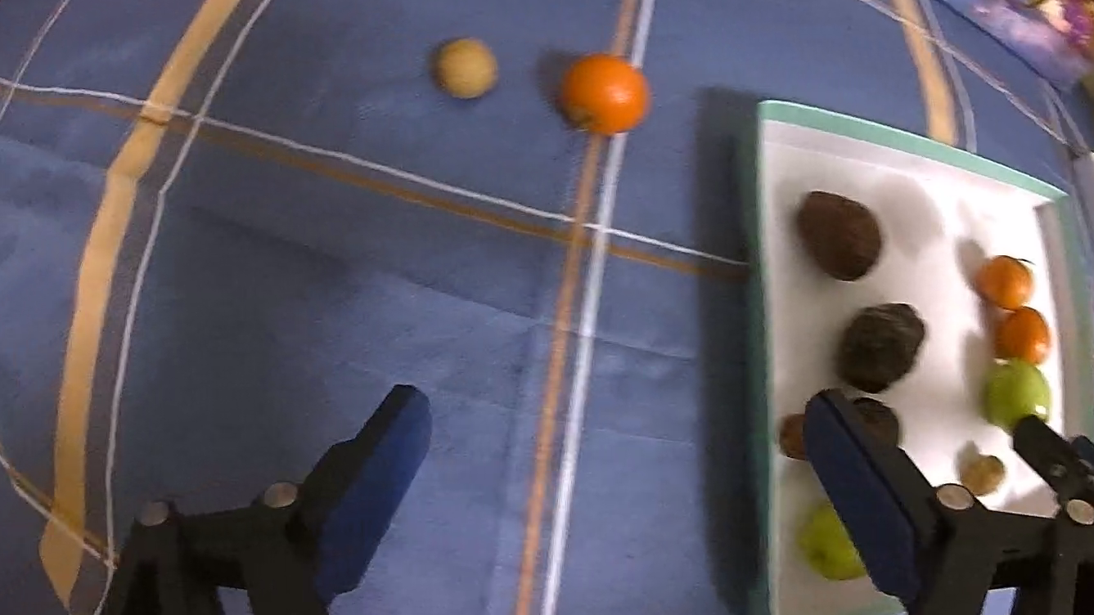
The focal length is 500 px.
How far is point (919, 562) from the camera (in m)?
0.052
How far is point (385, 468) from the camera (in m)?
0.079
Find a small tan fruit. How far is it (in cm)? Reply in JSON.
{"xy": [465, 65], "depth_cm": 19.2}
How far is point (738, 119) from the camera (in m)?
0.236
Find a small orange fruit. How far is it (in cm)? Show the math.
Location: (605, 95)
Edges: (561, 86), (648, 102)
Size in the image = sqrt((648 - 561)^2 + (102 - 86)^2) = 88 px
Actual size: about 3.6 cm
Depth = focal length * actual size / size in the image = 500 * 3.6 / 88 = 20.5 cm
